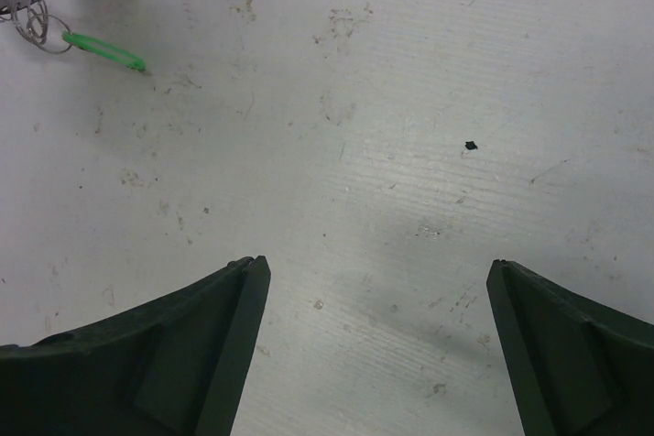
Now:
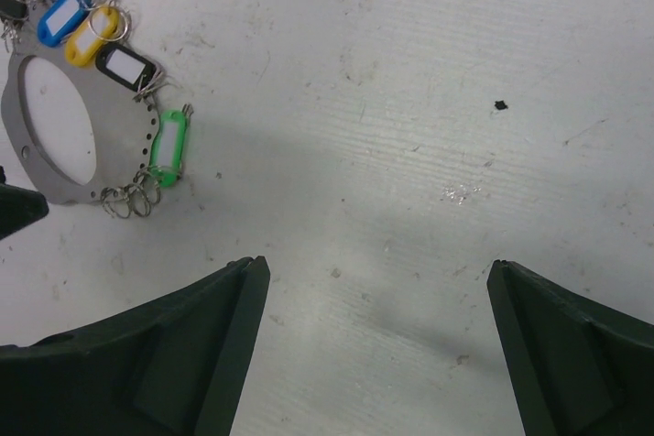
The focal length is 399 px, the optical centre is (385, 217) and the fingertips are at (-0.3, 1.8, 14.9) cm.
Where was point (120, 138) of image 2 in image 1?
[112, 174]
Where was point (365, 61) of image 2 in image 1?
[343, 103]
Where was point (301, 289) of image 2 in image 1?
[286, 321]
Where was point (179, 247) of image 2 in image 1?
[169, 280]
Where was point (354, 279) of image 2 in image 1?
[335, 311]
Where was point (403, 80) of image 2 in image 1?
[379, 120]
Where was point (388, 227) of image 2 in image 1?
[368, 261]
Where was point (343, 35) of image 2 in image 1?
[322, 77]
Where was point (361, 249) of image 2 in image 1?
[342, 282]
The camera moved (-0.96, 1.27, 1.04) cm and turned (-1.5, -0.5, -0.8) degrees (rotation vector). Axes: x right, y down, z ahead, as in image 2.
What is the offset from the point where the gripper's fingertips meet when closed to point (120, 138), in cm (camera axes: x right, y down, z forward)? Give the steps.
In image 1: (112, 174)
Lens distortion: small
Without the rotation = (112, 174) rotated by (1.5, 0.5, 0.8) degrees = (117, 160)
Disparity in y = 160 − 138 = 22 px
Pixels from centre = 160 − 217 = -57 px
Depth = (focal length × move down − pixels from centre × move ahead) ÷ disparity = (399 × 1.27 − (-57) × 1.04) ÷ 22 = (506.73 − (-59.28)) ÷ 22 = 566.01 ÷ 22 = 25.7 cm
Right of the camera ≈ -17.3 cm
Down from the camera ≈ -5.1 cm
Offset = (right, down, depth) − fingertips = (-17.3, -5.1, 25.7) − (-0.3, 1.8, 14.9) = (-17.0, -6.9, 10.8) cm
Would closing now pinch that exact spot? no
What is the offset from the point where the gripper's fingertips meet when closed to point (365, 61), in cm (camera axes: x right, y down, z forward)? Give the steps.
In image 1: (343, 103)
Lens distortion: small
Without the rotation = (343, 103) rotated by (1.5, 0.5, 0.8) degrees = (348, 91)
Disparity in y = 91 − 61 = 30 px
Pixels from centre = 91 − 217 = -126 px
Depth = (focal length × move down − pixels from centre × move ahead) ÷ disparity = (399 × 1.27 − (-126) × 1.04) ÷ 30 = (506.73 − (-131.04)) ÷ 30 = 637.77 ÷ 30 = 21.3 cm
Right of the camera = (x − centre x) × depth ÷ focal length = (365 − 385) × 21.3 ÷ 399 = -1.1 cm
Down from the camera = (y − centre y) × depth ÷ focal length = (61 − 217) × 21.3 ÷ 399 = -8.3 cm
Offset = (right, down, depth) − fingertips = (-1.1, -8.3, 21.3) − (-0.3, 1.8, 14.9) = (-0.8, -10.1, 6.4) cm
Would closing now pinch that exact spot? no
